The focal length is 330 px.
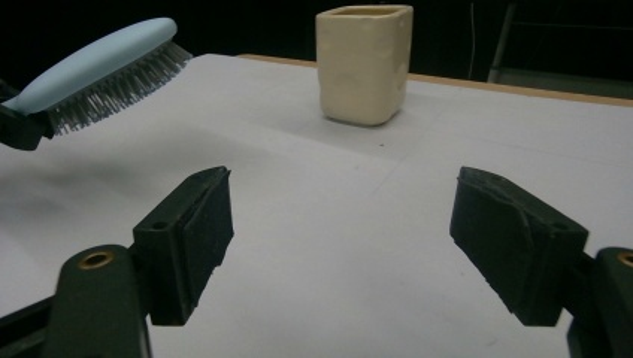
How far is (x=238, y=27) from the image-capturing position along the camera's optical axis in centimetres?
157.2

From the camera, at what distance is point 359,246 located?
7.99 inches

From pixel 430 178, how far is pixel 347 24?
0.518ft

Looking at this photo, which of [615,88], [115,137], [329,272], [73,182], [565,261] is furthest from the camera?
[615,88]

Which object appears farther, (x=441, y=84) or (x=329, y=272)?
(x=441, y=84)

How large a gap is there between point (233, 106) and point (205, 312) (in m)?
0.30

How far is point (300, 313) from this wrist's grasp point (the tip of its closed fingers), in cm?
8.5

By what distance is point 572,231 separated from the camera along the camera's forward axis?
0.07 metres

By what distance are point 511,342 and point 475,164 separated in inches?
6.27

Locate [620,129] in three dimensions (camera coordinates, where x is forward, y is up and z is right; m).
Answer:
(0.314, 0.048, 0.296)

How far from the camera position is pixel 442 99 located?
1.325 feet

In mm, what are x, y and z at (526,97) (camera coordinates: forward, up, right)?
(394, 99, 257)

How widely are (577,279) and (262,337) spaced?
0.13 meters

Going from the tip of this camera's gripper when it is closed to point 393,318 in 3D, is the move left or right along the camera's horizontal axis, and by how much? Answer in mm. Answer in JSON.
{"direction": "right", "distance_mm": 30}

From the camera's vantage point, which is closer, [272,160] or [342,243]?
[342,243]

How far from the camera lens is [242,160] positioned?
301mm

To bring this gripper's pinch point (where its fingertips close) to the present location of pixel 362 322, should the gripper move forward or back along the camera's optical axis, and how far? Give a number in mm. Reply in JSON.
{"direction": "forward", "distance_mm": 48}

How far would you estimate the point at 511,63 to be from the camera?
148.1cm

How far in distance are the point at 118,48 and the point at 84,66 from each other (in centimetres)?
2.5

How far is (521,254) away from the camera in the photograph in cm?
7.2

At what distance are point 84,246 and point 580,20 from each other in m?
1.76

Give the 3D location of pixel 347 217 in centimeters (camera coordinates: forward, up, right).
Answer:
(22.7, -2.7, 2.2)

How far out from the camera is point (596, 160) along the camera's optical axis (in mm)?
270

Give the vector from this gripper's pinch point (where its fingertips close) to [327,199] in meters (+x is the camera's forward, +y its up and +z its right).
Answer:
(0.133, -0.009, 0.000)

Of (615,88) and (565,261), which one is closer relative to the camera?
(565,261)

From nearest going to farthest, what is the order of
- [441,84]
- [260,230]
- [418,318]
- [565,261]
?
[565,261] < [418,318] < [260,230] < [441,84]

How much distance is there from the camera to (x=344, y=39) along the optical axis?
0.30 m
